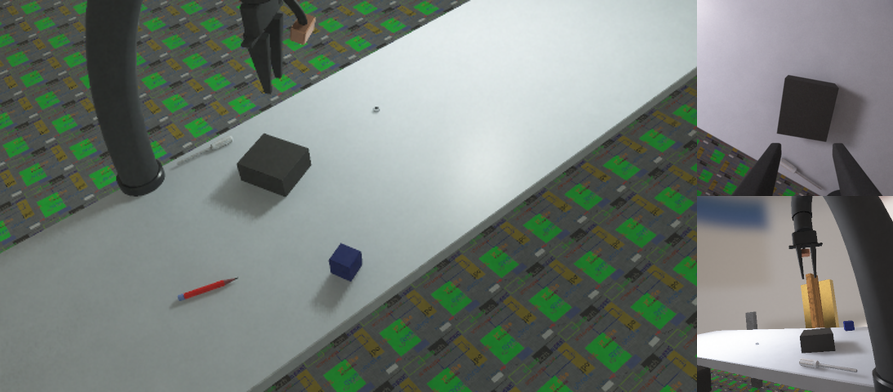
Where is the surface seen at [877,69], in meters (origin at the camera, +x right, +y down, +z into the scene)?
(0.157, -0.055, 0.312)

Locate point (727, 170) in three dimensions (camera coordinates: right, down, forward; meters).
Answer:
(-0.480, 0.524, 1.257)

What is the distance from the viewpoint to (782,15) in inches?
11.92

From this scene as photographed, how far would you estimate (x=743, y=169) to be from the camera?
1243 millimetres

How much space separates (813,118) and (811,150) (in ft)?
0.34

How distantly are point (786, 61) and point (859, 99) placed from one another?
0.526 ft

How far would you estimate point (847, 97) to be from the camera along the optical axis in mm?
331

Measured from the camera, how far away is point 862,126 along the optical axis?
13.53 inches

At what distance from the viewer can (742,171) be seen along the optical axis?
49.22 inches

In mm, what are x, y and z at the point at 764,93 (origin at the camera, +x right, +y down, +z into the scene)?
(-60, -10, 343)

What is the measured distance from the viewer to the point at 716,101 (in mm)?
357

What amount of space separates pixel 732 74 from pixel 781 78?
96mm

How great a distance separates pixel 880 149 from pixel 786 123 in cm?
21.7

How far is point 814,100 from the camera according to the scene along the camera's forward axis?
0.952 feet

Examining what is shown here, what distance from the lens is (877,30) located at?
29.4 cm

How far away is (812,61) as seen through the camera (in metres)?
0.32
